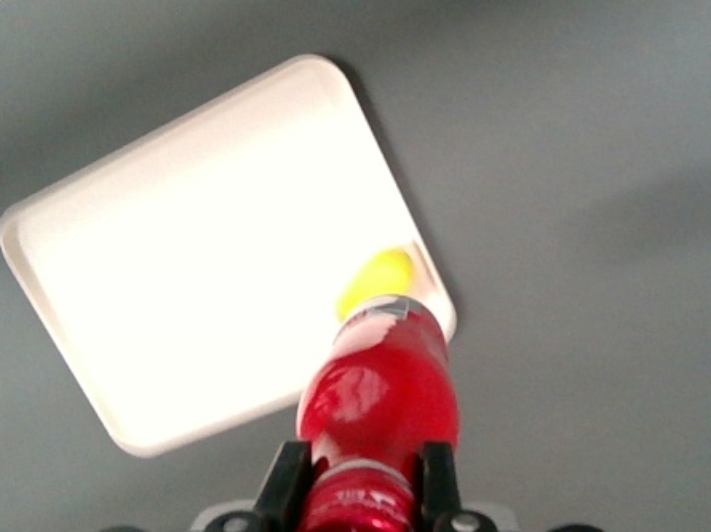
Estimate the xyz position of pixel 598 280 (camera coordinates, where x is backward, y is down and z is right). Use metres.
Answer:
(-0.482, 0.012, 0.195)

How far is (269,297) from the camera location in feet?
1.786

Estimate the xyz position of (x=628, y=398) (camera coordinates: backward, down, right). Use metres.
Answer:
(-0.503, 0.112, 0.230)

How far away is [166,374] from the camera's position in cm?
58.7

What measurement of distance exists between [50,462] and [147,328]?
19.9cm

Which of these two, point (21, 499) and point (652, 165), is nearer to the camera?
point (652, 165)

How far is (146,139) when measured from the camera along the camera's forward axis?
20.88 inches

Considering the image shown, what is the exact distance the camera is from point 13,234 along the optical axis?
582 mm

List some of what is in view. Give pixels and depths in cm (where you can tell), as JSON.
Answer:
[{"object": "cream tray", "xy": [182, 280], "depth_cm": 55.7}, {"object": "bottle", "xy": [366, 456]}]

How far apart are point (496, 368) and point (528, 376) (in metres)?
0.028

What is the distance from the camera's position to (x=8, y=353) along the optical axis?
2.032ft

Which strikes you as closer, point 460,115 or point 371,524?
point 371,524

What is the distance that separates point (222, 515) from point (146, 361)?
507 mm

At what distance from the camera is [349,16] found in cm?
47.0

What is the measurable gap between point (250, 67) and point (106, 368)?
1.033 ft

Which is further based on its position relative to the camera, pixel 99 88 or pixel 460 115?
pixel 99 88

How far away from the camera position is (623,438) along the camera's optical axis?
51.3cm

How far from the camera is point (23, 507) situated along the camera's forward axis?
0.669 metres
